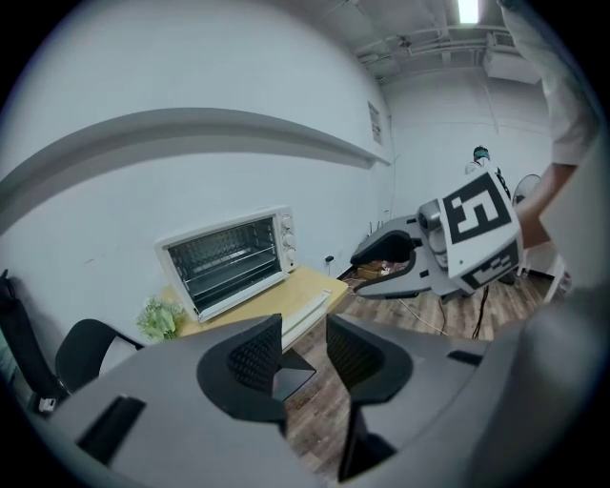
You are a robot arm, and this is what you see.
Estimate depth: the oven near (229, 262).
About 573 millimetres.
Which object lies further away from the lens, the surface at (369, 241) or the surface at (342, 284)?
The surface at (342, 284).
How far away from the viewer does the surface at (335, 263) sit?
About 1531 millimetres.
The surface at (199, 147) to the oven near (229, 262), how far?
About 601 millimetres.
